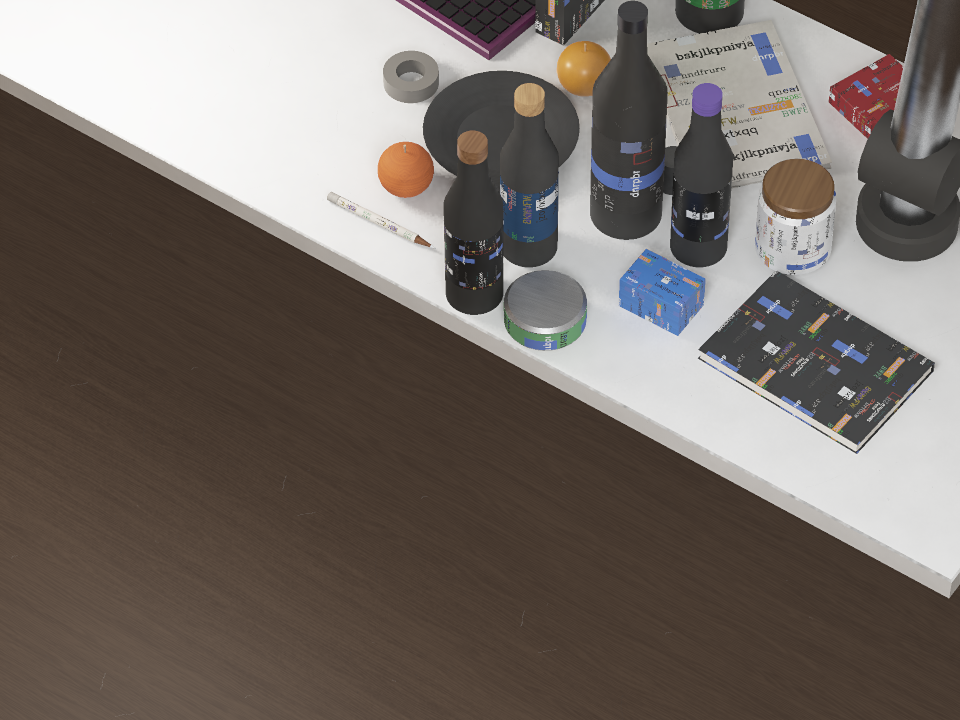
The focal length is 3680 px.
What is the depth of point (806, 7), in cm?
491.0
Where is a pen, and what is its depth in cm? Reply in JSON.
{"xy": [377, 219], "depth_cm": 385.9}
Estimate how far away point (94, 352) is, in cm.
454.7
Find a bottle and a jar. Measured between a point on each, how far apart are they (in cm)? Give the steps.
Bottle: pixel (529, 183), depth ≈ 372.7 cm
Jar: pixel (795, 217), depth ≈ 374.7 cm
Gap across the image ≈ 27.3 cm
Depth gap = 374.7 - 372.7 = 2.0 cm
Total distance = sqrt(gap across the image^2 + depth gap^2) = sqrt(27.3^2 + 2.0^2) = 27.4 cm
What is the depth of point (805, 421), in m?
3.697
